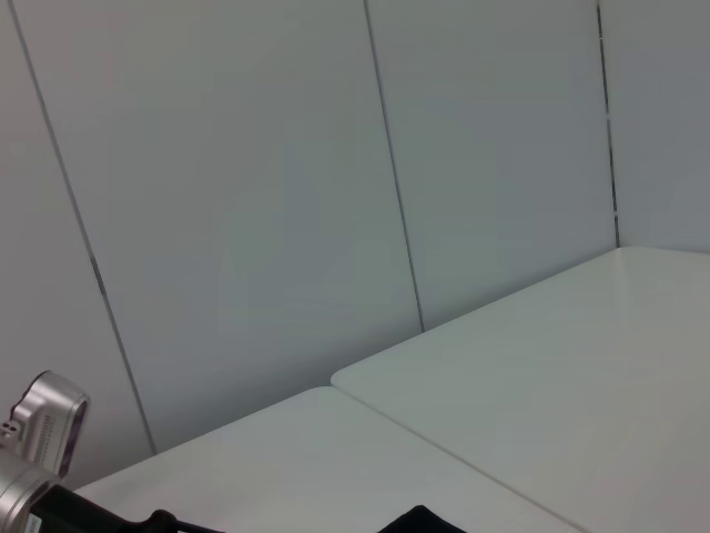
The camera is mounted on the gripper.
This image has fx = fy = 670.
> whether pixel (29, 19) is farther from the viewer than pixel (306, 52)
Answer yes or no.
no
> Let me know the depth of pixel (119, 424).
about 79.4 centimetres
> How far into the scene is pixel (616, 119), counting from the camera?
about 103.3 centimetres
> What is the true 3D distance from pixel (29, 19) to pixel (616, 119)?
about 80.3 centimetres
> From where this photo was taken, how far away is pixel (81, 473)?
about 77.8 centimetres
